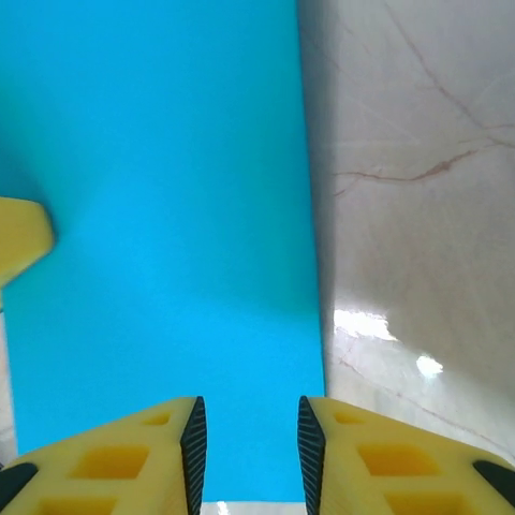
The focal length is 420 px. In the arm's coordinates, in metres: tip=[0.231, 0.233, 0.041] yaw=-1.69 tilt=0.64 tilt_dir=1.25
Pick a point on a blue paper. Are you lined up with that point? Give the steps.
Blue paper: at (146, 118)
Spot straight below the gripper: (318, 354)
Gap right in the picture ≈ -0.046 m
Gap up in the picture ≈ 0.063 m
Picture right, in the arm's axes = (cos(yaw), sin(yaw)) = (cos(-1.69), sin(-1.69)) = (-0.119, -0.993)
Picture up, in the arm's axes = (-sin(yaw), cos(yaw)) = (0.993, -0.119)
Move = gap right · picture right + gap up · picture up = -0.046 · (-0.119, -0.993) + 0.063 · (0.993, -0.119) = (0.068, 0.038) m
Goal = tip + move = (0.231, 0.233) + (0.068, 0.038) = (0.299, 0.271) m
Distance to move = √(0.068² + 0.038²) = 0.078 m
Lined up (within 0.02 m)? 0.078 ≥ 0.02, so no
